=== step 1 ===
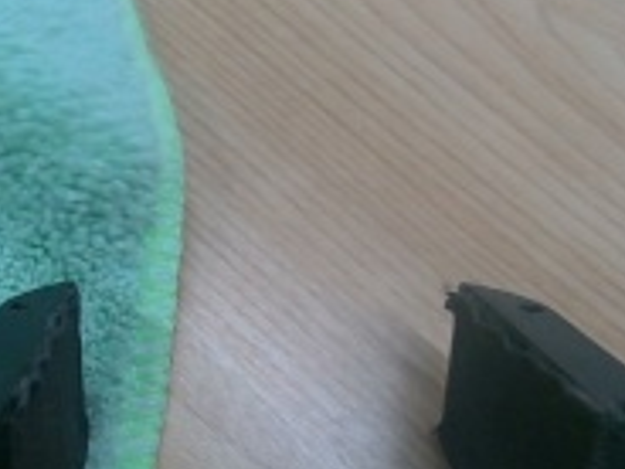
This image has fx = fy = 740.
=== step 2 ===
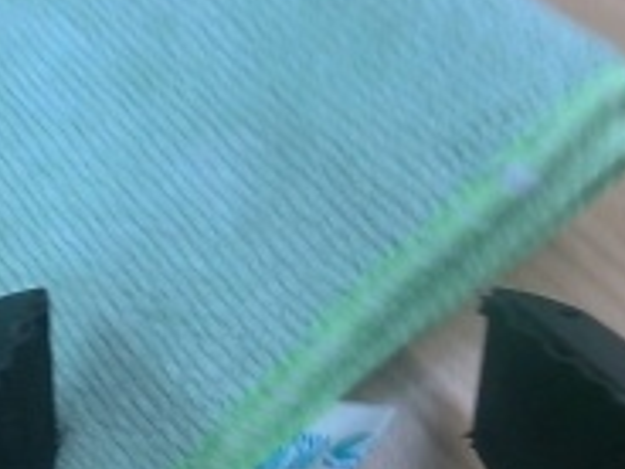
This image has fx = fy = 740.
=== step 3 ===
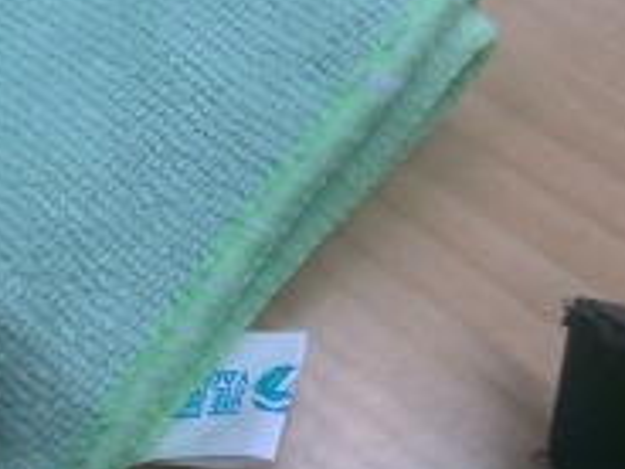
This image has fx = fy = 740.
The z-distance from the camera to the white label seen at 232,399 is 0.092 metres.
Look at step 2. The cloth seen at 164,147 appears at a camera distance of 0.129 metres.
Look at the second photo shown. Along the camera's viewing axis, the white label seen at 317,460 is 0.111 metres out.
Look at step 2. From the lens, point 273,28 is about 0.122 metres away.
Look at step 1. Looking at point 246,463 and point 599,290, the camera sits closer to point 246,463.
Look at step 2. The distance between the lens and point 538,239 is 0.121 metres.
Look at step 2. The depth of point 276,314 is 0.114 metres.
